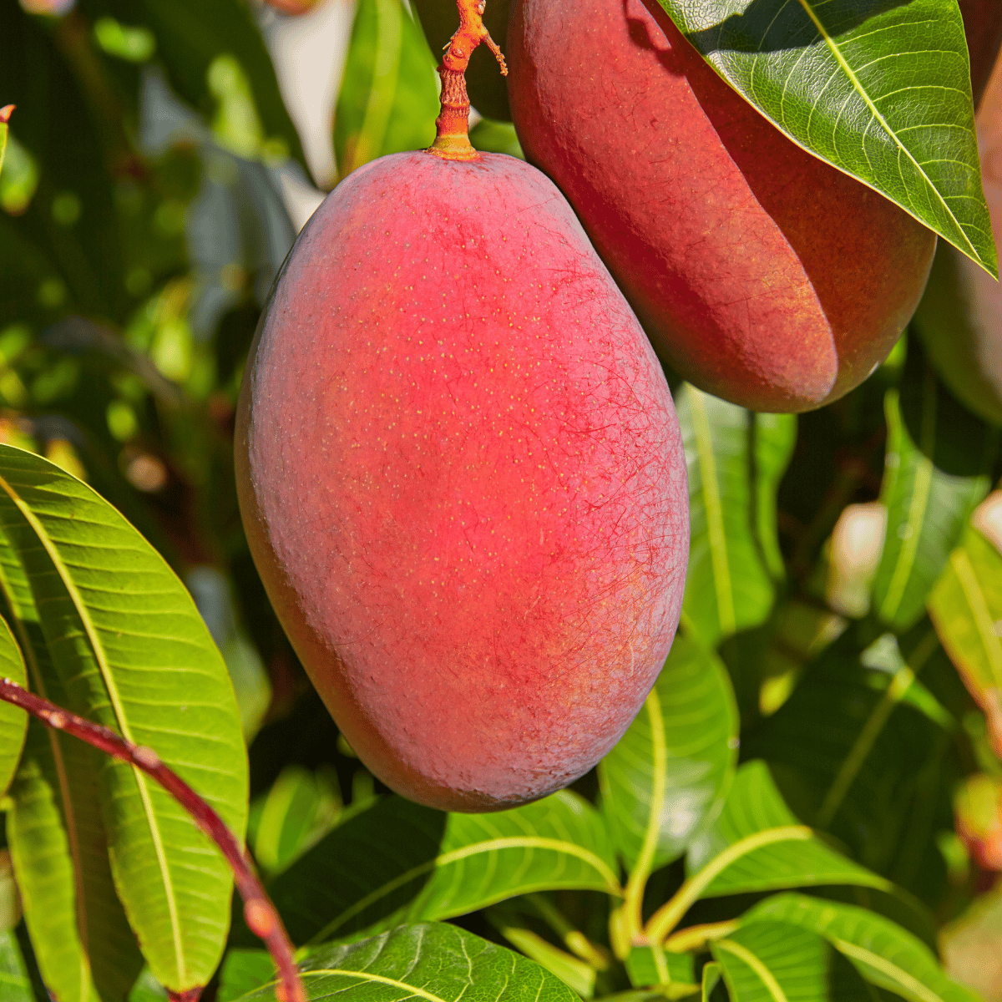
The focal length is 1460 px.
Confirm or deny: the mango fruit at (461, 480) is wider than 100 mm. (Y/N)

N

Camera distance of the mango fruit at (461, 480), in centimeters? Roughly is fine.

26 cm

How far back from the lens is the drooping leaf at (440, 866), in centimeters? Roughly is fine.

34 cm

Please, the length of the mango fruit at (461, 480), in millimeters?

119 mm

